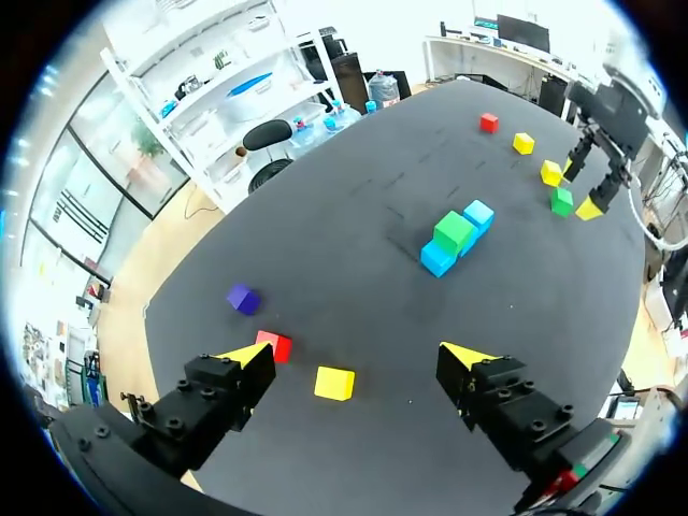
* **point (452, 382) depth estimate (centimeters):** 8.4
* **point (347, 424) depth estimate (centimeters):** 19.4
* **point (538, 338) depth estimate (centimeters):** 18.1
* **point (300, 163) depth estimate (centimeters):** 41.4
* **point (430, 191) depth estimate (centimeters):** 30.7
